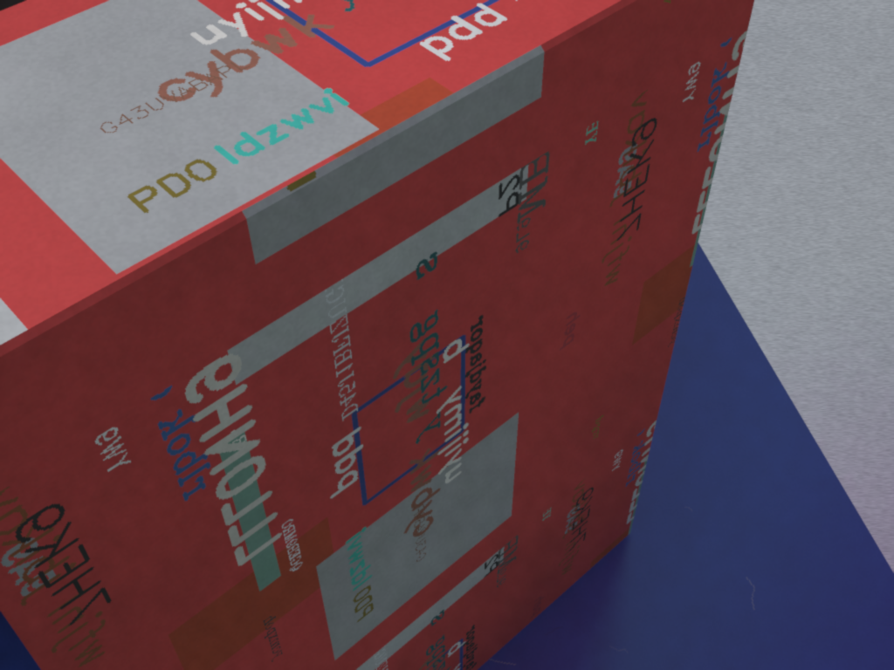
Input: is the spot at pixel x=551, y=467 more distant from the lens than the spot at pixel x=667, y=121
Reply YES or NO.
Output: YES.
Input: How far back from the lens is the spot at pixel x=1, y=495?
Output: About 12.9 cm.
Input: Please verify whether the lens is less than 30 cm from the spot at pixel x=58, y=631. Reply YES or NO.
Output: YES.
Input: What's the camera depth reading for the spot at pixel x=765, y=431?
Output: About 35.3 cm.
